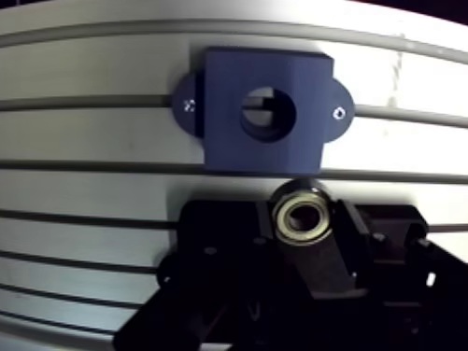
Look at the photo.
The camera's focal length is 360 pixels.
Could you check which is nearer to the camera, the bearing or the round bore?

The bearing

Report the depth value at the blue housing. Say it as you would aloud.

Eight inches

Actual length of the blue housing, please. Say it as you would aloud.

Five inches

